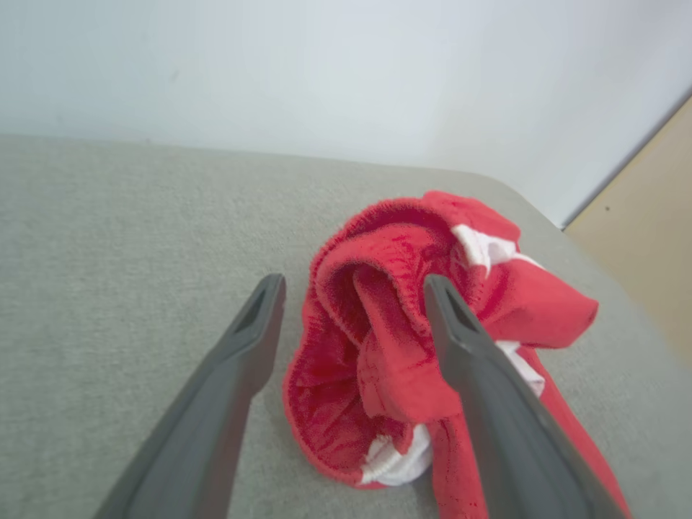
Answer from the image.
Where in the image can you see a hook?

This photo doesn't show any hook.

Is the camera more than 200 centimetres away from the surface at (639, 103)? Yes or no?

No

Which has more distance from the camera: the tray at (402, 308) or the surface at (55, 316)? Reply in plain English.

The camera can't see the tray from here.

